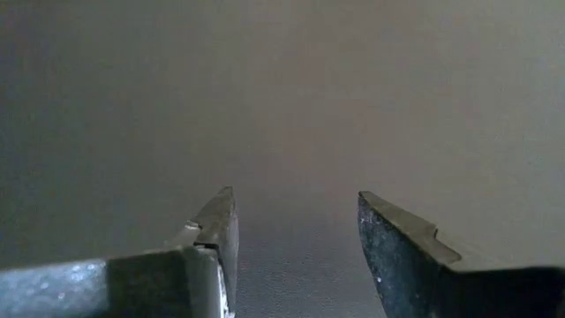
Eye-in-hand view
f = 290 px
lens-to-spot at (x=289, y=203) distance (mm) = 155
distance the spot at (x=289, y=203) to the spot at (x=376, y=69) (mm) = 99
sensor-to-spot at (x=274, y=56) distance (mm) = 182
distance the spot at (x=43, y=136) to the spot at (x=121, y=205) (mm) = 68
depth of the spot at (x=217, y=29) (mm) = 189
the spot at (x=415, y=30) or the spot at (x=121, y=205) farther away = spot at (x=415, y=30)
